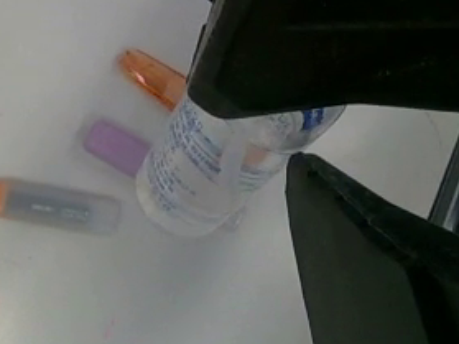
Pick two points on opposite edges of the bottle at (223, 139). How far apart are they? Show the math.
True size ~ 3.2 cm
Opposite edges: (182, 97), (266, 183)
Apparent size = sqrt((266 - 182)**2 + (183 - 97)**2) = 120 px
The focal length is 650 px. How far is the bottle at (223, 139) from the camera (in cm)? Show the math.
Distance from the camera = focal length * true size / apparent size = 650 * 3.2 / 120 = 17.3 cm
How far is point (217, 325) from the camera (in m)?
0.423
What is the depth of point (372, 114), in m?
0.486
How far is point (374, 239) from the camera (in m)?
0.091
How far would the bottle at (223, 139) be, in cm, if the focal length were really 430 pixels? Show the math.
Distance from the camera = focal length * true size / apparent size = 430 * 3.2 / 120 = 11.5 cm
